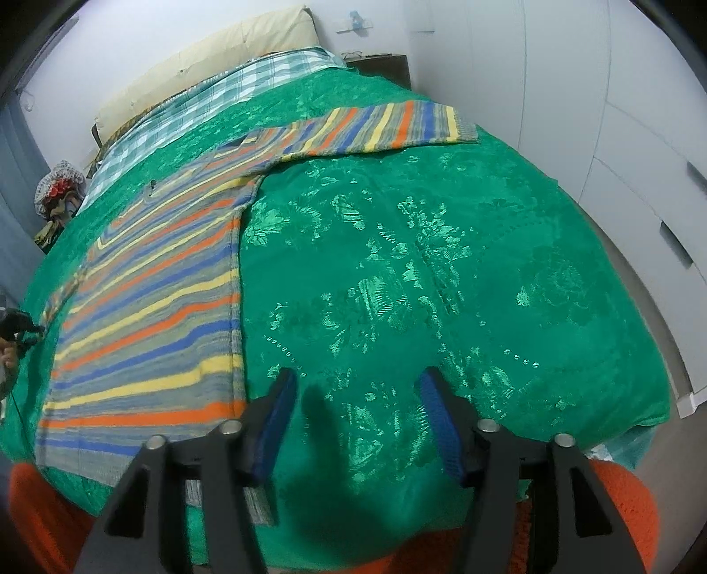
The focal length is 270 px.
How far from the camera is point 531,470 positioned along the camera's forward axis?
57mm

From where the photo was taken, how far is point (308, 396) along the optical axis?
0.13m

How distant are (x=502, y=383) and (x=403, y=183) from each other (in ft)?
0.56

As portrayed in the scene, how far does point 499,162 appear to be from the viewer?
0.630 ft

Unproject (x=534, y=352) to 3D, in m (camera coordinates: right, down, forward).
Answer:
(0.077, 0.023, 0.098)

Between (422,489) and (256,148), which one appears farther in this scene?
(256,148)

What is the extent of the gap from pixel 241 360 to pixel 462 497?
13.5 centimetres

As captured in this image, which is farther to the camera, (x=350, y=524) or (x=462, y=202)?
(x=462, y=202)

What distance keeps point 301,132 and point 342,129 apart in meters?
0.08

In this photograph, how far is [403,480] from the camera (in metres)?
0.10

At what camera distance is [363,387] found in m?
0.12

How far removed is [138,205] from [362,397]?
57.3cm

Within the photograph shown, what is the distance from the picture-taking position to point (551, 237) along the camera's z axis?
0.12 m

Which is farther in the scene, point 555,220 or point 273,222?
point 273,222

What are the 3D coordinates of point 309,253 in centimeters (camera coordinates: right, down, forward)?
(-3.4, -3.3, 18.7)

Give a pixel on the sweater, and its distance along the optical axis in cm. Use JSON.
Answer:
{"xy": [150, 309], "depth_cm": 19.4}

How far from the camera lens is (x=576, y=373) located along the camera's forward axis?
87mm

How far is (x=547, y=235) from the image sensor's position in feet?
0.41
